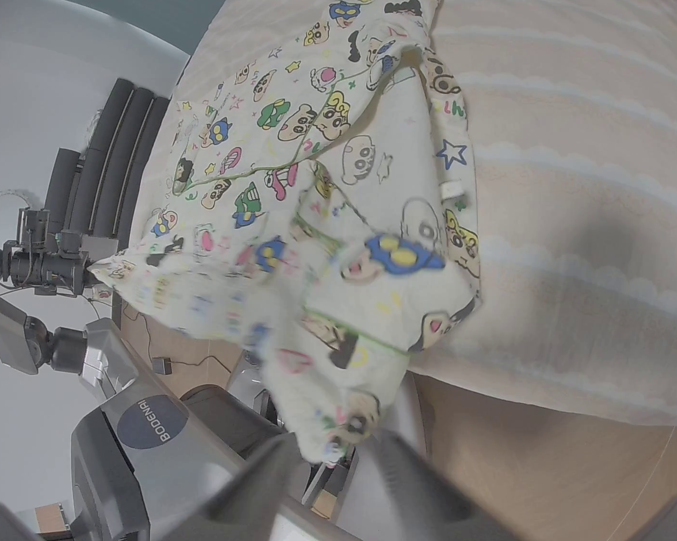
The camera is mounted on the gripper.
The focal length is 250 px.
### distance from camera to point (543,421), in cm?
39.5

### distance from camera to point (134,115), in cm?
138.3

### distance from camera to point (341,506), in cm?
34.1

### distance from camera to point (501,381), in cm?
14.4

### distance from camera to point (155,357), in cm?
126.4

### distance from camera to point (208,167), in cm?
33.9

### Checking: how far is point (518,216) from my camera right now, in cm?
15.0

